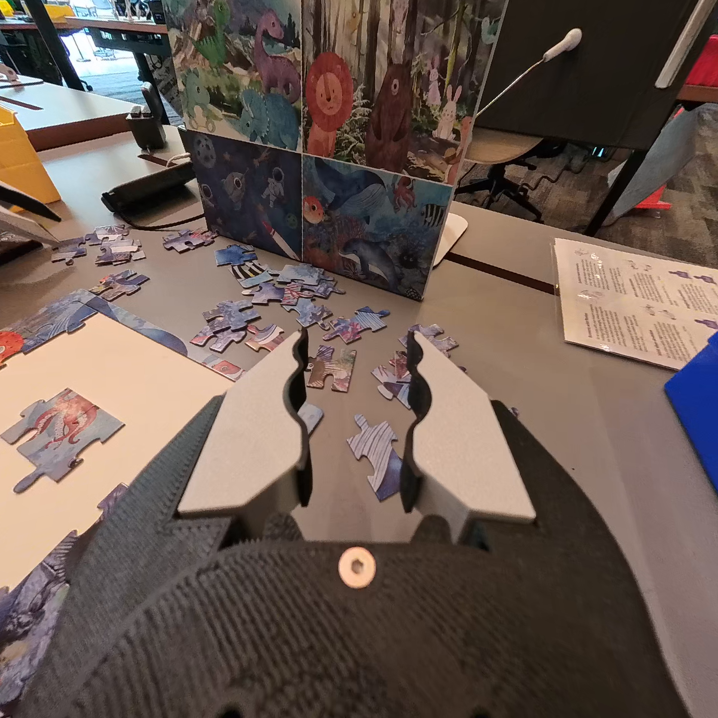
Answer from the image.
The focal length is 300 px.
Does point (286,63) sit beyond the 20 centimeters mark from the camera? yep
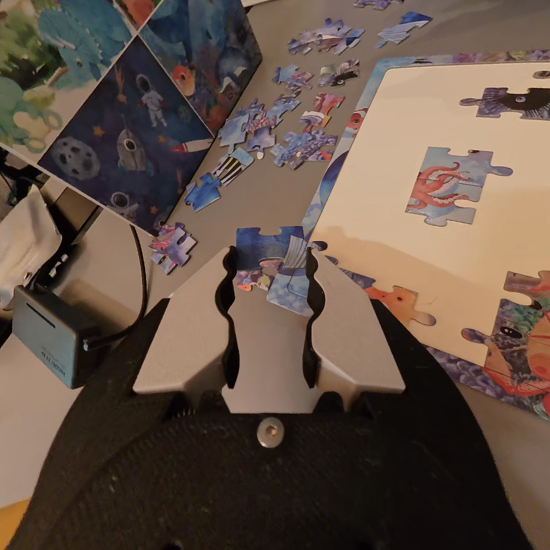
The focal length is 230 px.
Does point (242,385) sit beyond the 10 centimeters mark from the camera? yep
